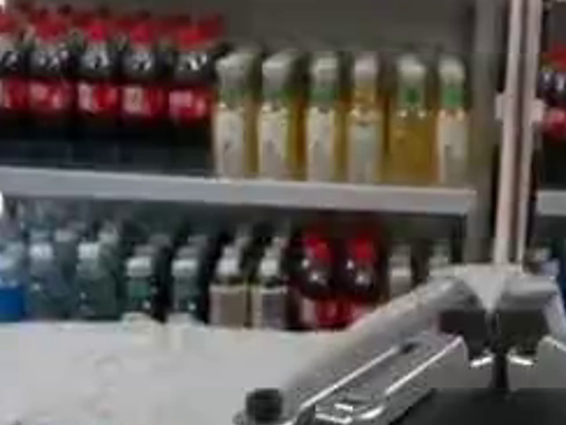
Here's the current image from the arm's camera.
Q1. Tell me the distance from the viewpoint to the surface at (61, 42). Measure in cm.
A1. 132.4 centimetres

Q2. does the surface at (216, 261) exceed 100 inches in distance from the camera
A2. nope

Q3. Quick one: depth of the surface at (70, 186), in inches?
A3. 52.0 inches

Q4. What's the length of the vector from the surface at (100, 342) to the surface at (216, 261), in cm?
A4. 89.9 centimetres

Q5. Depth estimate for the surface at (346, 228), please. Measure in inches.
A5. 57.2 inches

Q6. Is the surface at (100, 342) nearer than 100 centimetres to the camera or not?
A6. yep

